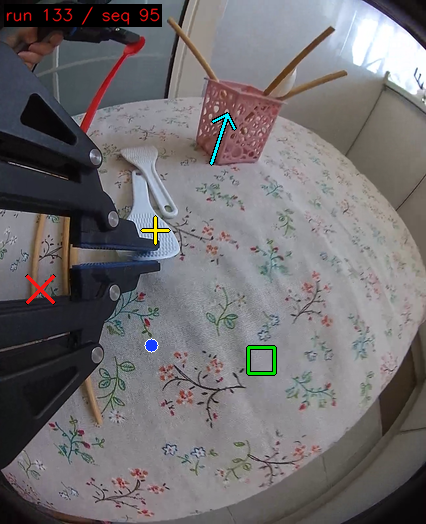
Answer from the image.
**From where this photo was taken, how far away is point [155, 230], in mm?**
153

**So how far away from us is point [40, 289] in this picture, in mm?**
118

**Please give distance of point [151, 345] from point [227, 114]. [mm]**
232

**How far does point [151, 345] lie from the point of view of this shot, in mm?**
118

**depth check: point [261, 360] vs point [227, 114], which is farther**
point [227, 114]

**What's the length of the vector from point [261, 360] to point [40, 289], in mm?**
176

